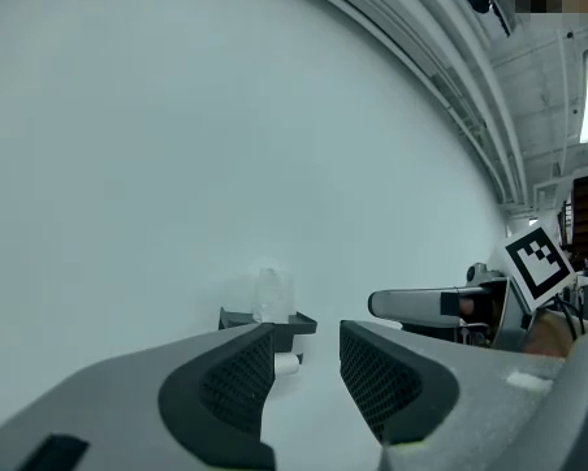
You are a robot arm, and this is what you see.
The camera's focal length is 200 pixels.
What is the distance between pixel (129,232) and pixel (269,227), measured point to point (centimeters)? No need to be exact. Return JSON. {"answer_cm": 29}
distance camera pixel (269,227)
In centimeters, please. No need to be exact. Return JSON. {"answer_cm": 45}
Give me the depth of pixel (292,251). In centimeters, please. No need to be exact. Return JSON. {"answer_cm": 47}
i need the depth for pixel (435,163)
In centimeters, please. No need to be exact. Return JSON. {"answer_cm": 99}
